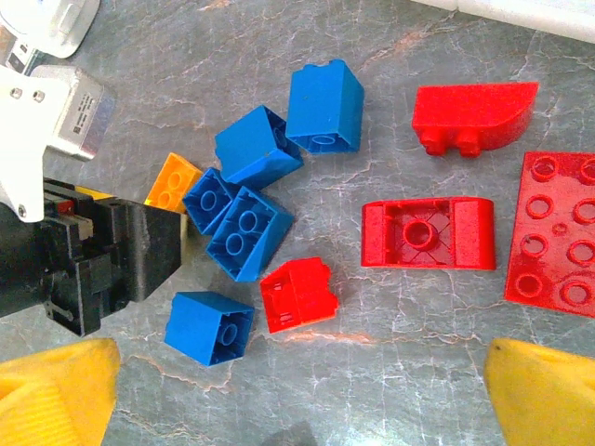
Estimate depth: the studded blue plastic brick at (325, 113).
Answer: 7 in
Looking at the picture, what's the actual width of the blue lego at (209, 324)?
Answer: 2 in
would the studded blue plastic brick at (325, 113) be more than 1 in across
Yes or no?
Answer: yes
